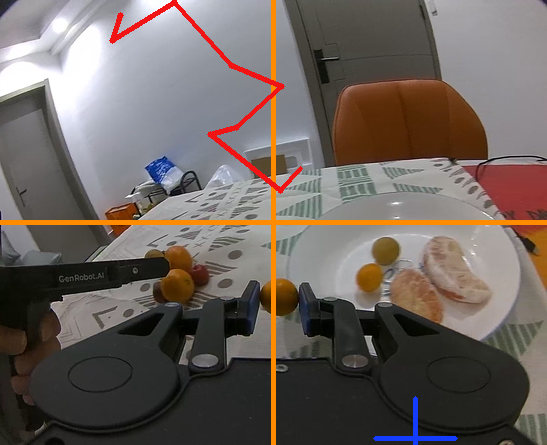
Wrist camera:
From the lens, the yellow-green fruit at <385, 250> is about 9 inches away.
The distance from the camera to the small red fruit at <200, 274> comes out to 11 inches.
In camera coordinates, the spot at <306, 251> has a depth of 9 inches.
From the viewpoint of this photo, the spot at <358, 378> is 2 inches away.
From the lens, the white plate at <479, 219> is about 8 inches away.
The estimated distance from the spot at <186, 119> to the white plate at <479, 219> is 78 inches.
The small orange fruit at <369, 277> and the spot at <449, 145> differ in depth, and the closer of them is the small orange fruit at <369, 277>.
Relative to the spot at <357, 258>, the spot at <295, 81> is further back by 48 inches.
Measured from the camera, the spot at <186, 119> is 69 inches away.
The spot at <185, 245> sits 14 inches from the camera.
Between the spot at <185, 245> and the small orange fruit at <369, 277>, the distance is 11 inches.
